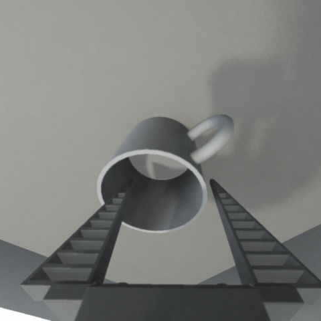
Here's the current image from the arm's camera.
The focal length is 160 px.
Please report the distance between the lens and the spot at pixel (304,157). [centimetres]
16.8
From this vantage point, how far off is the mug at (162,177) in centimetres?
19.5
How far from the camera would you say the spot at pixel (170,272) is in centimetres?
32.1
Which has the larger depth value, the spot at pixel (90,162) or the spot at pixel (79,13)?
spot at pixel (90,162)
